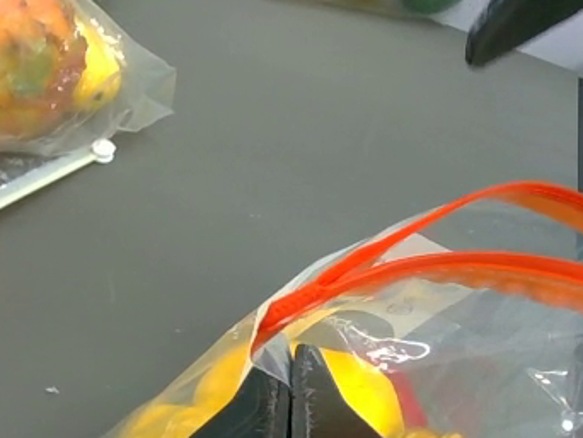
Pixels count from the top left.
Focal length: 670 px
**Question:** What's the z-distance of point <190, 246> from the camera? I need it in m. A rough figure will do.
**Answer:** 0.44 m

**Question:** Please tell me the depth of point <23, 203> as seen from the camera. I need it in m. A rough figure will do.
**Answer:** 0.43 m

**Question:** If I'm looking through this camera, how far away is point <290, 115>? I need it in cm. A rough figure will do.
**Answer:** 55 cm

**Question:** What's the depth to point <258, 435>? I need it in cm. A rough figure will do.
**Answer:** 9 cm

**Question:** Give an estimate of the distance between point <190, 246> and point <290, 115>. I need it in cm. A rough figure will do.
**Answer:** 17 cm

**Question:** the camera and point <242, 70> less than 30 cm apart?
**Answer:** No

